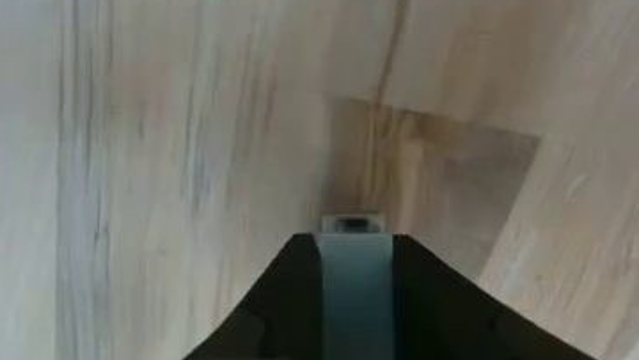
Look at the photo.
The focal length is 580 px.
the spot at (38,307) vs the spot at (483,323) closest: The spot at (483,323)
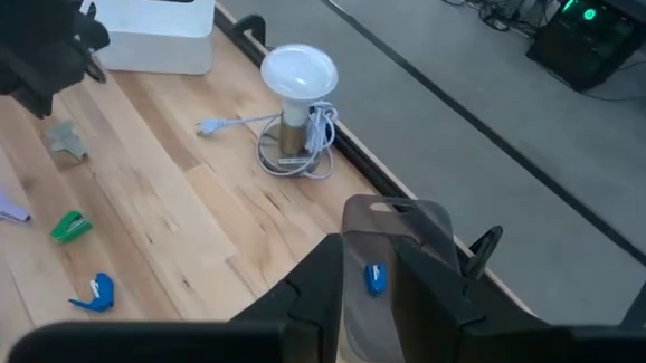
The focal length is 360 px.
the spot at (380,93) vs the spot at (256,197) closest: The spot at (256,197)
